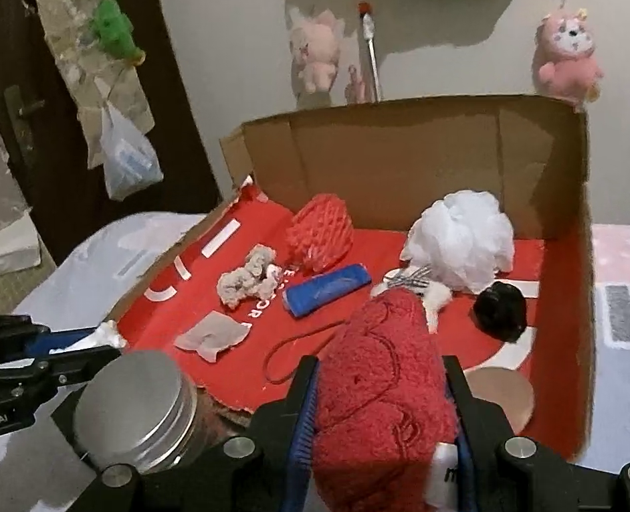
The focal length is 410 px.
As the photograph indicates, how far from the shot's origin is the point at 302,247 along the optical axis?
0.382m

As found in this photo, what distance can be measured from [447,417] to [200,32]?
1.641 meters

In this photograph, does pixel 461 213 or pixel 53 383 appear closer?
pixel 53 383

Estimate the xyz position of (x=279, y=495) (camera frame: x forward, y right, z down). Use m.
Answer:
(0.067, -0.008, 0.043)

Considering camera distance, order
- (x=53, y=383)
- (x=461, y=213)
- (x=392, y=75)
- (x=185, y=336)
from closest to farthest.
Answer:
(x=53, y=383)
(x=461, y=213)
(x=185, y=336)
(x=392, y=75)

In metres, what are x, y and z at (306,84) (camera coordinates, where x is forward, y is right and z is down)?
(1.210, -0.038, -0.529)

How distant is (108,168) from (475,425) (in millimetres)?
1399

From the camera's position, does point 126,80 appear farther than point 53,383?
Yes

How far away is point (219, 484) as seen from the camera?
6.6 centimetres

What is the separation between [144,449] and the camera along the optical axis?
13.0cm

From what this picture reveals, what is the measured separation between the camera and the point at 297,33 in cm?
118.6

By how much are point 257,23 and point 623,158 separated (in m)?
1.266

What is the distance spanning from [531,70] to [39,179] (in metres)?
1.486

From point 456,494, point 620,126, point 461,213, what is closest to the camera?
point 456,494

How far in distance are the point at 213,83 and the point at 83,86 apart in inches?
21.16

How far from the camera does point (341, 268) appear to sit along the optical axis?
0.365 m

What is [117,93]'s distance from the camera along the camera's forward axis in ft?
4.066

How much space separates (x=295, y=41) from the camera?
1199 mm

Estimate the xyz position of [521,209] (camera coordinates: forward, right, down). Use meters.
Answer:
(0.338, 0.185, -0.043)

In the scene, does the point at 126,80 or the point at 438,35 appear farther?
the point at 126,80

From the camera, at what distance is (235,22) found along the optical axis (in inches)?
50.97

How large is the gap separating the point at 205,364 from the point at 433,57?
108.9cm

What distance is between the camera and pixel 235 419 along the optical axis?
0.768ft
